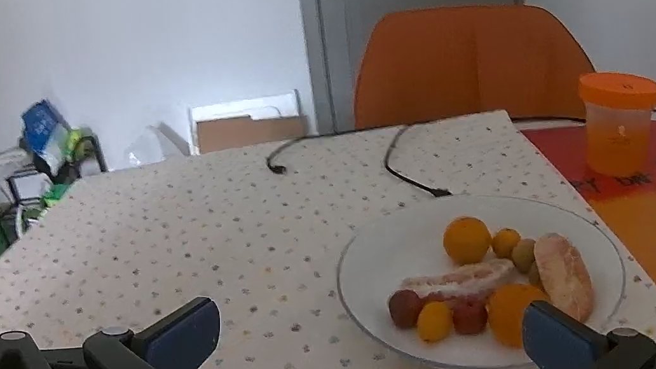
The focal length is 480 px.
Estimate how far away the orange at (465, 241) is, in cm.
39.8
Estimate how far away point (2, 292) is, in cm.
40.9
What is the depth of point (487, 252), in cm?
39.6
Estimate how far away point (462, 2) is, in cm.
179.5
